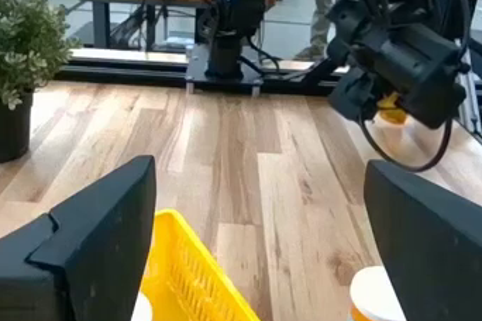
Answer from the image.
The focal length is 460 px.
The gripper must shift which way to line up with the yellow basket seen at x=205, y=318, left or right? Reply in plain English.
For alignment with the yellow basket seen at x=205, y=318, the direction of travel is left.
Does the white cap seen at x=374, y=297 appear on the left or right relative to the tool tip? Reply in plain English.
For alignment with the white cap seen at x=374, y=297, the direction of travel is right.
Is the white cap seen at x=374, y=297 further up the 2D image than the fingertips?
No.
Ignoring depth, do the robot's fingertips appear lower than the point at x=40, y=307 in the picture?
No.
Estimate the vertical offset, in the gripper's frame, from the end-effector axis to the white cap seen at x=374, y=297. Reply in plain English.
The gripper's vertical error to the white cap seen at x=374, y=297, expressed in its own frame, is 0.149 meters down.
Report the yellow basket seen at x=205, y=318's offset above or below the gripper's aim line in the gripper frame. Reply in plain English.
The up/down move of the end effector in its own frame that lines it up with the yellow basket seen at x=205, y=318 is 0.186 meters down.
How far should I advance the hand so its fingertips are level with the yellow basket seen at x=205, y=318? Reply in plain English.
The remaining forward travel before the fingers are even with the yellow basket seen at x=205, y=318 is 0.142 meters.
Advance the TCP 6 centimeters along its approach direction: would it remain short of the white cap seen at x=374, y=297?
yes
